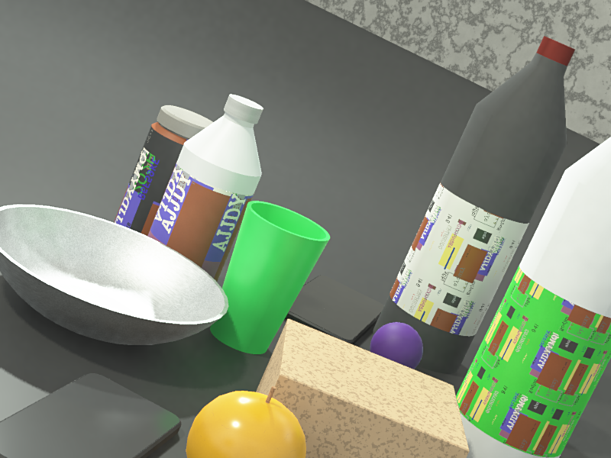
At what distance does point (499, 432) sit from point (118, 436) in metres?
0.294

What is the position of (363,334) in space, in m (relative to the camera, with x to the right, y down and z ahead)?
(0.054, 0.097, 1.079)

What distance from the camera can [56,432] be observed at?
66.6 cm

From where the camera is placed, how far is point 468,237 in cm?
103.3

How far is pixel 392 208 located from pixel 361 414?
0.964 metres

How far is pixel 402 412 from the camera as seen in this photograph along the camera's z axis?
2.438ft

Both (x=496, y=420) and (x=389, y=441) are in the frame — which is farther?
(x=496, y=420)

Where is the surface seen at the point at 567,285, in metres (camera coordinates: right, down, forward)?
(0.183, 0.040, 0.818)

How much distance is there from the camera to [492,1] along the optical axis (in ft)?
15.020

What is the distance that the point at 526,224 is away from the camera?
3.447 ft

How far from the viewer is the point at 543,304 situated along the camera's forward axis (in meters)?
0.827

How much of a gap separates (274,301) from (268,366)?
9.5 cm

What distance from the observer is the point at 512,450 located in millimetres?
845

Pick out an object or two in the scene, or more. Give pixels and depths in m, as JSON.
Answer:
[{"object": "phone", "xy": [334, 309], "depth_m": 1.092}, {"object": "bottle", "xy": [482, 210], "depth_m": 1.026}]

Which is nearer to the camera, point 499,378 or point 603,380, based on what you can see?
point 499,378

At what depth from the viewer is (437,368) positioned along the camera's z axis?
1066 millimetres

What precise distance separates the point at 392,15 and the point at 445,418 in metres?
4.222

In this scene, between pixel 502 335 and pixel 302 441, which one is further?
pixel 502 335
